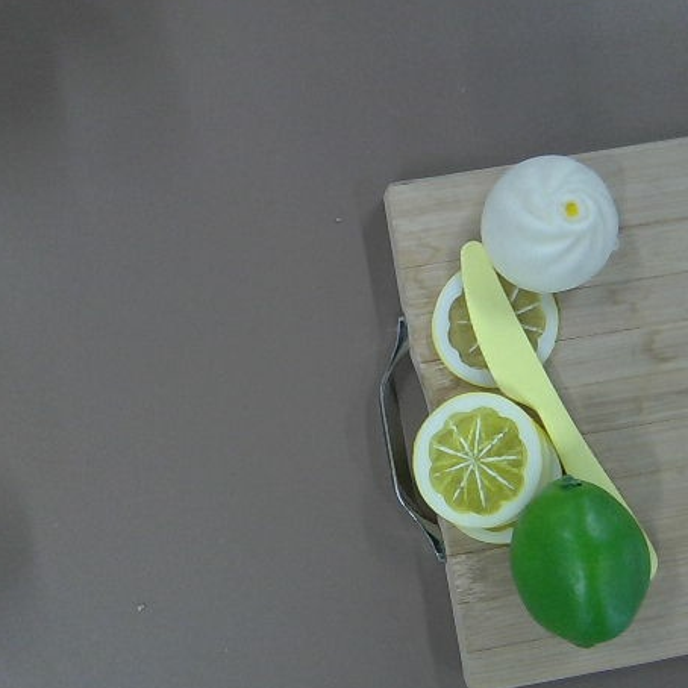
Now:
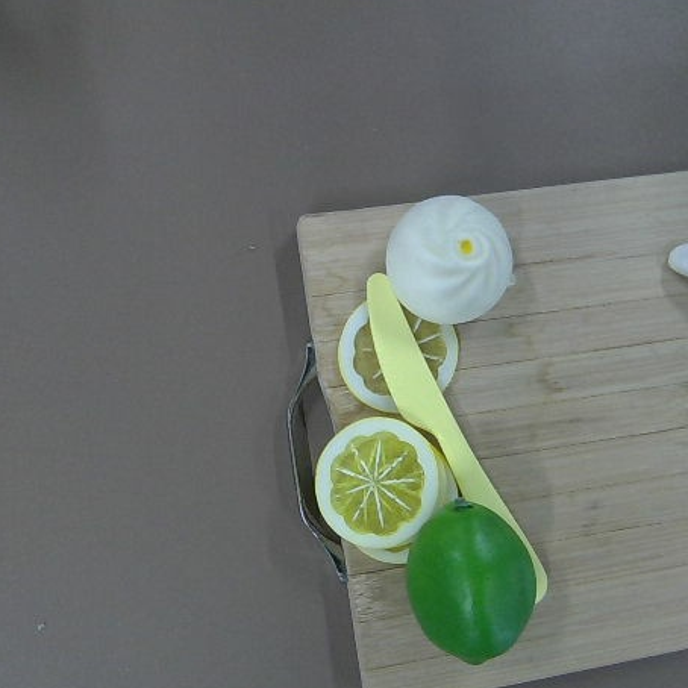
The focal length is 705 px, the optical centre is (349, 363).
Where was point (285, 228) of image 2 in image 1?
[372, 197]
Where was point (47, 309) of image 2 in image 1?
[135, 290]
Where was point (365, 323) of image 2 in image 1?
[460, 294]
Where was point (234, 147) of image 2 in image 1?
[316, 116]
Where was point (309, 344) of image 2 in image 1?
[401, 318]
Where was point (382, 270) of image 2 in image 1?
[477, 238]
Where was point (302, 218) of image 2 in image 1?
[390, 187]
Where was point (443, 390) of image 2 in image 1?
[543, 362]
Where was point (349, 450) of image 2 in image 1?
[447, 427]
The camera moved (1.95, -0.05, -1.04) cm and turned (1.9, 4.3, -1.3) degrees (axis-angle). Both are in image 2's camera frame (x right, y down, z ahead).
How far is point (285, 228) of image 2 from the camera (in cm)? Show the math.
Same point in image 1: (372, 197)
Lens distortion: small
With the camera's turn undone = (372, 197) rotated by (-1.9, -4.3, 1.3) degrees = (323, 221)
Shift in x = 323 − 285 = 38 px
Pixels from centre = 323 − 349 = -26 px
Depth = (focal length × move right − pixels from centre × move ahead) ÷ shift = (705 × 1.95 − (-26) × (-1.04)) ÷ 38 = (1374.75 − 27.04) ÷ 38 = 1347.71 ÷ 38 = 35.5 cm
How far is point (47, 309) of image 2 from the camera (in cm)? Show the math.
Same point in image 1: (135, 290)
Lens distortion: small
With the camera's turn undone = (135, 290) rotated by (-1.9, -4.3, 1.3) degrees = (78, 306)
Shift in x = 78 − 47 = 31 px
Pixels from centre = 78 − 349 = -271 px
Depth = (focal length × move right − pixels from centre × move ahead) ÷ shift = (705 × 1.95 − (-271) × (-1.04)) ÷ 31 = (1374.75 − 281.84) ÷ 31 = 1092.91 ÷ 31 = 35.3 cm
